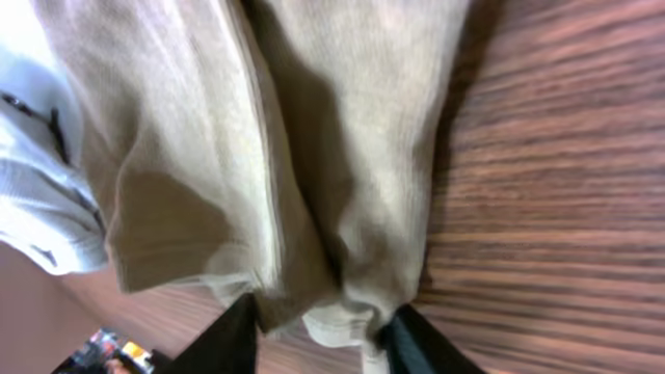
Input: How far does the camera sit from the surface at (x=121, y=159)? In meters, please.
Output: ~0.094 m
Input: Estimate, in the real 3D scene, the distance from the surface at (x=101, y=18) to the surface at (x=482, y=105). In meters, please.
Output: ~0.077 m
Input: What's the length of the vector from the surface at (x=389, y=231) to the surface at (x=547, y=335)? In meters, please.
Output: ~0.042 m
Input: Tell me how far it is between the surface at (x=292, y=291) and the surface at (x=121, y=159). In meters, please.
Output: ~0.061 m
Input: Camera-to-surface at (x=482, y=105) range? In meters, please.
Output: ~0.050 m
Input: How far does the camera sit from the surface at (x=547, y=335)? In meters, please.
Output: ~0.073 m
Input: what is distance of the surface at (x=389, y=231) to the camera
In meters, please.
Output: ~0.070 m
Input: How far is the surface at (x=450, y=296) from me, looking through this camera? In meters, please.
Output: ~0.082 m
